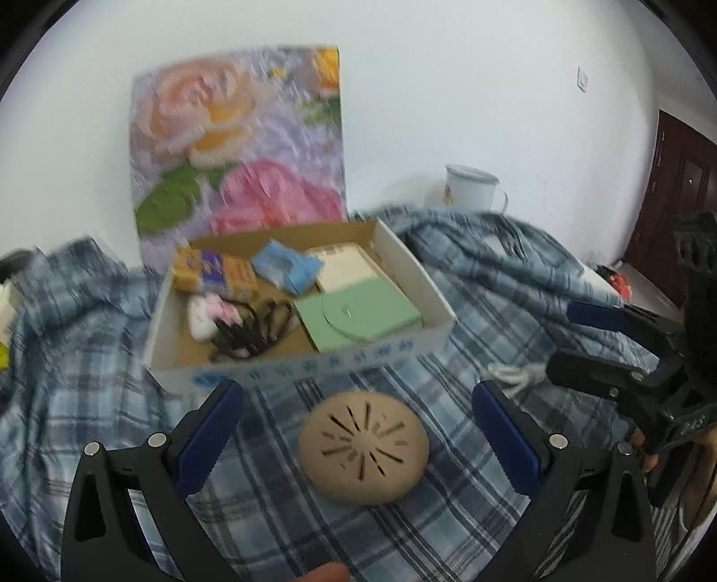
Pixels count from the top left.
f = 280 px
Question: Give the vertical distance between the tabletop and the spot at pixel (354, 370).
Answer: 0.0 centimeters

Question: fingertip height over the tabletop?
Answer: 6.8 centimeters

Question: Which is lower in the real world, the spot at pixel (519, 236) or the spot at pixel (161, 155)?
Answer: The spot at pixel (519, 236)

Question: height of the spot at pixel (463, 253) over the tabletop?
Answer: 2.2 centimeters

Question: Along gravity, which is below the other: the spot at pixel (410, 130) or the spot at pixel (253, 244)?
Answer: The spot at pixel (253, 244)

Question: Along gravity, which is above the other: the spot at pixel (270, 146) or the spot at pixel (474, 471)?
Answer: The spot at pixel (270, 146)

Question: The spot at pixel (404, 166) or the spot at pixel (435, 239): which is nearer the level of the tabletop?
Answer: The spot at pixel (435, 239)

